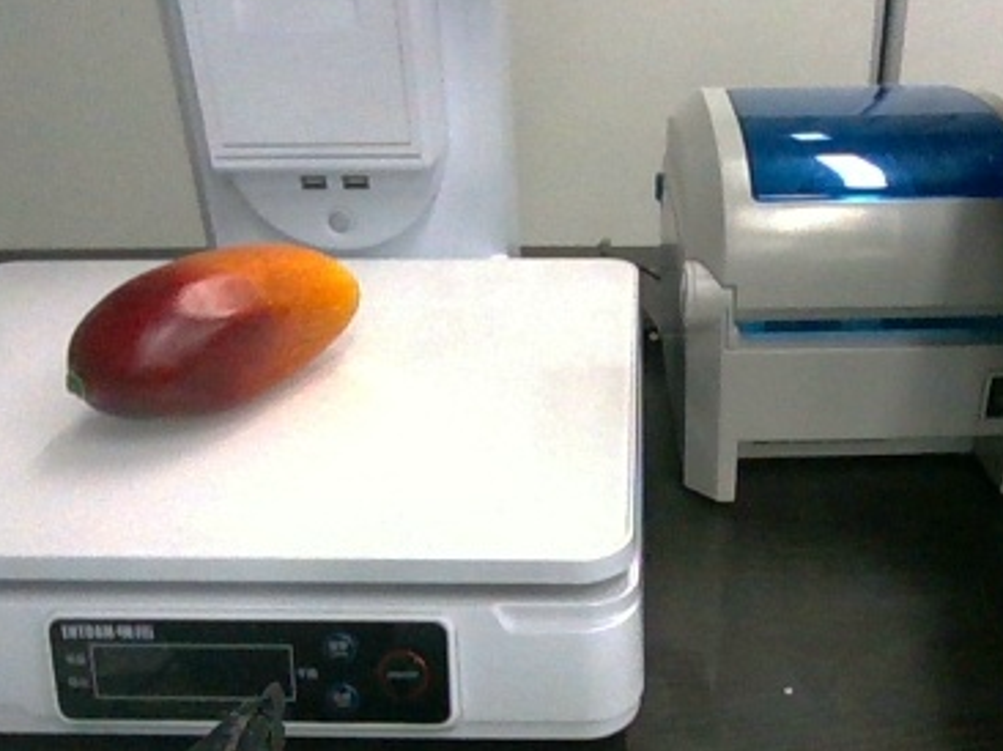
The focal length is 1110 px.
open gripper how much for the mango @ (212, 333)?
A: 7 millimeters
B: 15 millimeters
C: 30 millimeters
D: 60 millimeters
D: 60 millimeters
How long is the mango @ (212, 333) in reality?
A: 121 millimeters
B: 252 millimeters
A: 121 millimeters
